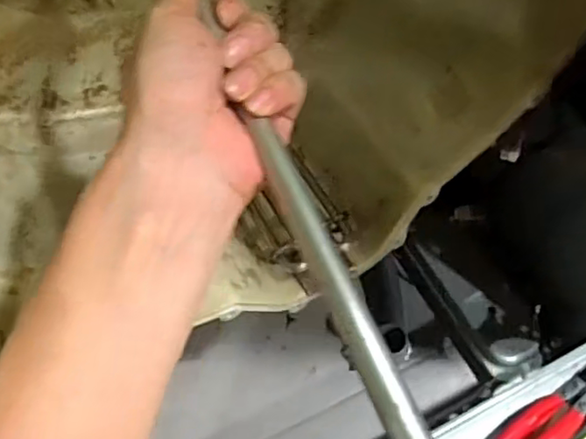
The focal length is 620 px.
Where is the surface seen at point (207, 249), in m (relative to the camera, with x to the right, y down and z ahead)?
(-0.035, 0.012, 0.246)

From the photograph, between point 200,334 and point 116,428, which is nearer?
point 116,428

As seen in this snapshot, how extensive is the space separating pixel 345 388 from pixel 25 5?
479 millimetres

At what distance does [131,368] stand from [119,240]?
4.8cm

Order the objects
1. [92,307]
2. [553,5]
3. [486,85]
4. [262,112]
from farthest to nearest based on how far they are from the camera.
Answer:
[486,85] → [553,5] → [262,112] → [92,307]

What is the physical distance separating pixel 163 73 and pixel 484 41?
30.6 cm

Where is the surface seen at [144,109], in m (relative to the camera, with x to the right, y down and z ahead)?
(-0.058, -0.043, 0.235)

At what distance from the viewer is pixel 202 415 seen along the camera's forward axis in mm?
637

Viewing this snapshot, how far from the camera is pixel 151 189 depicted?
0.234 metres

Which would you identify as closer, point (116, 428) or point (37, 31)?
point (116, 428)

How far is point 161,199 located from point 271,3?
1.246ft

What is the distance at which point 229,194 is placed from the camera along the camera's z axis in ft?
0.814

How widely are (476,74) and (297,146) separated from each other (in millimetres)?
188

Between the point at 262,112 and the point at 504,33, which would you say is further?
the point at 504,33

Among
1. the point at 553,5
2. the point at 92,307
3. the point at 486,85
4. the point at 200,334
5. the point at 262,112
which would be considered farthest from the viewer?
the point at 200,334

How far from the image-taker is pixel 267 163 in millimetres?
260

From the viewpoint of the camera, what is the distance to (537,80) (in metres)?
0.436

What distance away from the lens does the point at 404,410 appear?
214 millimetres

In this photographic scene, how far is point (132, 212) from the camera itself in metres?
0.232

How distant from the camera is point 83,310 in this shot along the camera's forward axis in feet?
0.734

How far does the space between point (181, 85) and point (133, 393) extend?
0.120 m

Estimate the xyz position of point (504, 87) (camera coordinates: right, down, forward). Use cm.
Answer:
(15.0, -9.5, 45.0)

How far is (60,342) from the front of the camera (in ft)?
0.720
